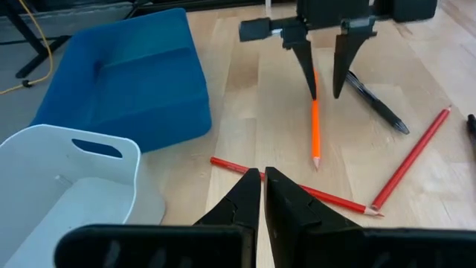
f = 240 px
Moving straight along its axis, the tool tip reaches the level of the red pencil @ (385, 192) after 3.7 in.
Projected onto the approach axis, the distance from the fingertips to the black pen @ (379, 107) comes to 7.3 in.
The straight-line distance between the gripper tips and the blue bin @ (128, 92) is 13.2 in.
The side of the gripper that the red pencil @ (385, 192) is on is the right.
